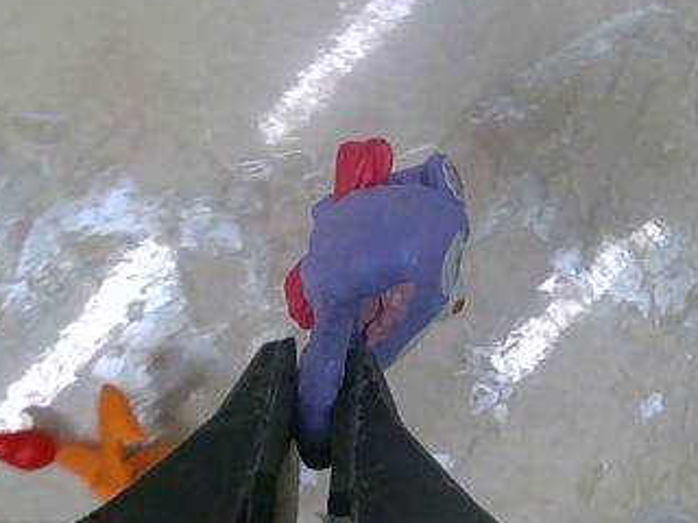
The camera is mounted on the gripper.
<question>Which of the two, the point at (358, 397) or the point at (25, 421), is further from the camera? Answer in a sentence.</question>
<answer>When the point at (358, 397) and the point at (25, 421) are compared by camera distance, the farther is the point at (25, 421).</answer>
<question>Is the distance from the camera to the point at (609, 360) smaller than the distance from the camera to the point at (387, 212)? Yes or no?</question>
<answer>no</answer>
<question>Less than 20 cm between the lens and the point at (511, 18)? Yes or no?</question>
<answer>no</answer>
<question>Range to the point at (53, 134)? Answer in a sentence.</question>
<answer>The photo places the point at (53, 134) at a depth of 27.0 cm.</answer>
<question>Along the viewing direction, how far away is the point at (127, 16)? Answer in a sentence.</question>
<answer>The depth of the point at (127, 16) is 26.5 cm.</answer>
